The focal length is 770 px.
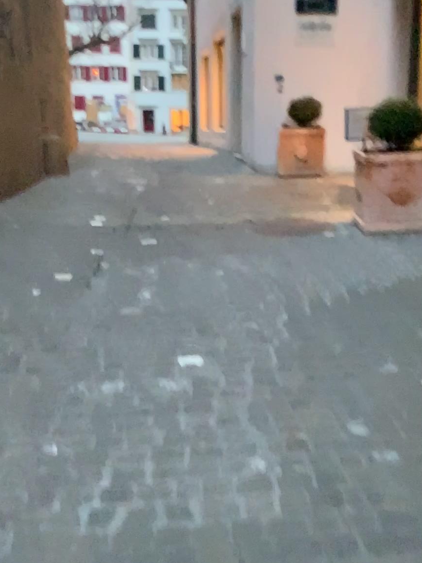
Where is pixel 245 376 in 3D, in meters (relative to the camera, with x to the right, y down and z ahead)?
(0.14, 0.37, 3.00)

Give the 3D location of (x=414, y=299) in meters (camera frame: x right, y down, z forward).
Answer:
(1.00, 0.09, 3.74)

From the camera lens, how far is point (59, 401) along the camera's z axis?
2846 mm

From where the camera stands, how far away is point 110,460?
243 cm

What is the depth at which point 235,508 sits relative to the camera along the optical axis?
2.13 meters

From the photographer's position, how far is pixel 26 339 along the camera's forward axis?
3424mm

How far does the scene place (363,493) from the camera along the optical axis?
217 centimetres

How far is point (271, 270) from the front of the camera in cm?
430

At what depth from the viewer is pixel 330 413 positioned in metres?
2.67

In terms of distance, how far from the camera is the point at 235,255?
15.1 ft

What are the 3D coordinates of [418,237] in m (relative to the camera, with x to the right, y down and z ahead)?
(1.32, -0.28, 4.83)

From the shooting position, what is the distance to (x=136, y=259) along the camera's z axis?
463 cm
